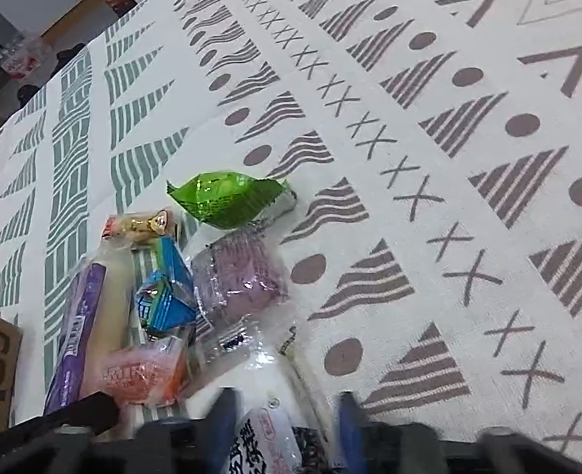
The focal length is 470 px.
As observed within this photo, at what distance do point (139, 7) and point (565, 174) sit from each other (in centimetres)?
54.8

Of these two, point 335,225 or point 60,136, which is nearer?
point 335,225

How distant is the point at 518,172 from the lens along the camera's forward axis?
18.4 cm

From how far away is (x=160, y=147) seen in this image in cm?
32.8

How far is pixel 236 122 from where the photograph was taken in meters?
0.30

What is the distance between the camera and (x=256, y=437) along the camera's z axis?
129mm

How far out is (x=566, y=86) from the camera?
192mm

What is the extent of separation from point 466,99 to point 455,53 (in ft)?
0.13

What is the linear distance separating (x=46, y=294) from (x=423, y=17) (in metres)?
0.32

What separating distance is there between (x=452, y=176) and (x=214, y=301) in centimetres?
11.8

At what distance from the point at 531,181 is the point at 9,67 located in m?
2.73

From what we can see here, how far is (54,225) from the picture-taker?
359mm

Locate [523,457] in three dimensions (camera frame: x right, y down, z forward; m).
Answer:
(0.045, 0.041, 0.074)

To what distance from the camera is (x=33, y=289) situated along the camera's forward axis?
1.061ft

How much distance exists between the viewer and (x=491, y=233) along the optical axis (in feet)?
0.58

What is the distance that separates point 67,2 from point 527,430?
2865mm

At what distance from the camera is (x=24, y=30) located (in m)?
2.20

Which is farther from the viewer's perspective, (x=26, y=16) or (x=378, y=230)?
(x=26, y=16)

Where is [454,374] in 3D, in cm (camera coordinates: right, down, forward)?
(5.9, 4.8, 15.6)

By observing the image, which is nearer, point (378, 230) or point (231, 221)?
point (378, 230)

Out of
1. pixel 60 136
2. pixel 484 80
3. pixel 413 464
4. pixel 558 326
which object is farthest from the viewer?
pixel 60 136

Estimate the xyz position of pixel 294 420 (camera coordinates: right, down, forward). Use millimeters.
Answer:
(1, 52, 128)

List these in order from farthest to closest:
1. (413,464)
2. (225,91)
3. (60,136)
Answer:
(60,136) > (225,91) > (413,464)
